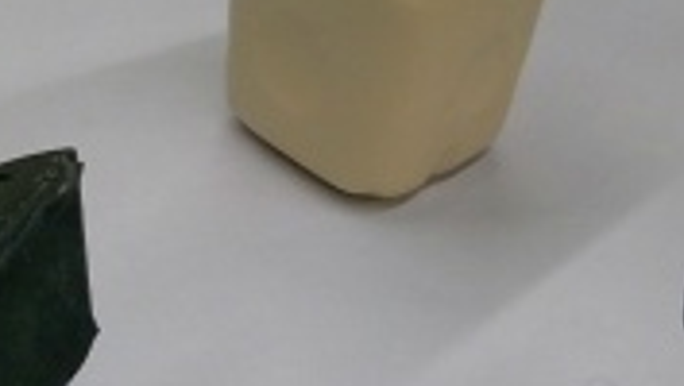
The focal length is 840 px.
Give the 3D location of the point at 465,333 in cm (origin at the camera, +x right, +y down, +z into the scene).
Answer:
(3.5, 4.1, 24.1)

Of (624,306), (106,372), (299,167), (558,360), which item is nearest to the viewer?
(106,372)

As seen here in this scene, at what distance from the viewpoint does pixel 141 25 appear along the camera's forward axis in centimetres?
36.2

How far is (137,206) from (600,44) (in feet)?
0.824

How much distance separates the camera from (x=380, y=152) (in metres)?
0.261

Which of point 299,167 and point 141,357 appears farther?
point 299,167

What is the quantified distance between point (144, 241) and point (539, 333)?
0.394 ft

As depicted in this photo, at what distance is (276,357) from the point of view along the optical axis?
0.735 feet

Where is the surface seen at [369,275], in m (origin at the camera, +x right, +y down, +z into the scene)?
(0.008, 0.025, 0.254)

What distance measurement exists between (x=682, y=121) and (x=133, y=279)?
9.61 inches

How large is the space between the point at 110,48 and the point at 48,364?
27.3 cm

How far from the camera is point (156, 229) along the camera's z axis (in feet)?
0.846

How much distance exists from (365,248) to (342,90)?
0.050 meters

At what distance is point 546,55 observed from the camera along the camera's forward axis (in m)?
0.391

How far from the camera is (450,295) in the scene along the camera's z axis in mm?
253

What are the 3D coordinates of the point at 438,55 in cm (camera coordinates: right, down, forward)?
(2.8, -3.9, 24.2)

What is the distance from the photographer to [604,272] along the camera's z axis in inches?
10.72

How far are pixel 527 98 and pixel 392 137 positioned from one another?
0.120 meters

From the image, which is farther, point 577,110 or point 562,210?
point 577,110

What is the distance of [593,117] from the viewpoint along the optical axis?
0.351 metres

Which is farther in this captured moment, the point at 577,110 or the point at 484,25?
the point at 577,110

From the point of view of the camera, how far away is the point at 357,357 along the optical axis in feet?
0.749

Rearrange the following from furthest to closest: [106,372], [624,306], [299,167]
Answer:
[299,167]
[624,306]
[106,372]
